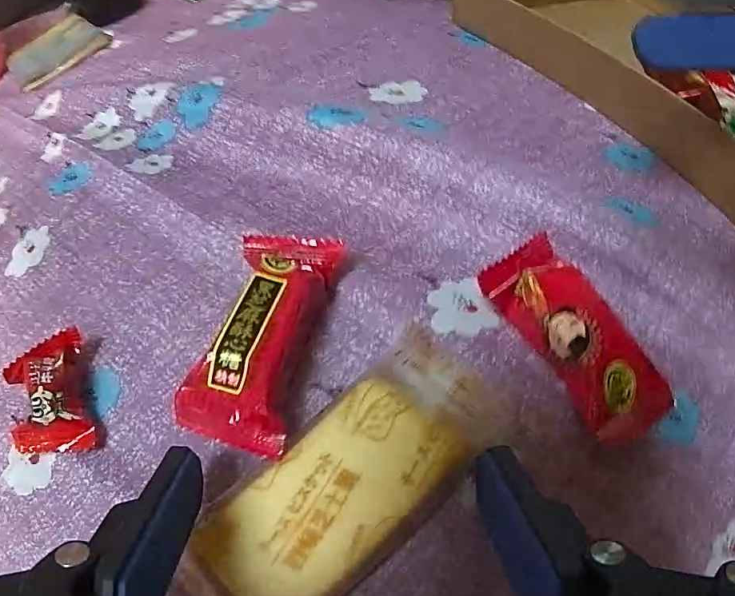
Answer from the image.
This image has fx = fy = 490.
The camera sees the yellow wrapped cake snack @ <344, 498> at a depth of 11.0cm.
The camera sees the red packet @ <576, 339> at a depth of 12.5cm.
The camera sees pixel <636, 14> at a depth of 30.0cm.
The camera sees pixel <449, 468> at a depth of 11.7cm.
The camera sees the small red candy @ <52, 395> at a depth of 12.3cm.
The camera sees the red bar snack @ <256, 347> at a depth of 12.9cm.
